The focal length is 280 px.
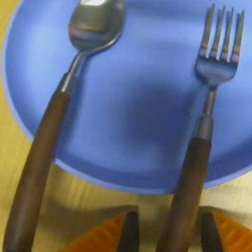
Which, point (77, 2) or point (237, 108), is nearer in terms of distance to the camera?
point (237, 108)

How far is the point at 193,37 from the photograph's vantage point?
17.8 centimetres

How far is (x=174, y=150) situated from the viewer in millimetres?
167

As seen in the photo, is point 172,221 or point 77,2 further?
point 77,2

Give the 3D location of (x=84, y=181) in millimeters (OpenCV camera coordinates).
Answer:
(-29, 43, 186)

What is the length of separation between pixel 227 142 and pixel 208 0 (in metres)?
0.119

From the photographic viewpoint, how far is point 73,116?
18.5cm

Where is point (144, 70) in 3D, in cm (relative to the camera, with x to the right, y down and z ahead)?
(1.2, -4.2, 18.3)

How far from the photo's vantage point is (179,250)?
0.111 meters

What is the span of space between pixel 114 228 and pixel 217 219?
54mm

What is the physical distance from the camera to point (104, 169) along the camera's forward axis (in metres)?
0.168

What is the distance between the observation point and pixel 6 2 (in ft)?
0.781

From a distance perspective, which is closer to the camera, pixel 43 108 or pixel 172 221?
pixel 172 221

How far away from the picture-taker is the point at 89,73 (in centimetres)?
19.1

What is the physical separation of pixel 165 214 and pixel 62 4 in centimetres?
19.2

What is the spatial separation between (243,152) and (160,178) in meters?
0.051

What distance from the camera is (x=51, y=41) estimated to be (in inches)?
7.85

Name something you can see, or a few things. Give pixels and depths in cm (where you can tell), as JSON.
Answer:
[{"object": "fork", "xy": [194, 149]}, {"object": "spoon", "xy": [59, 103], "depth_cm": 15.9}]
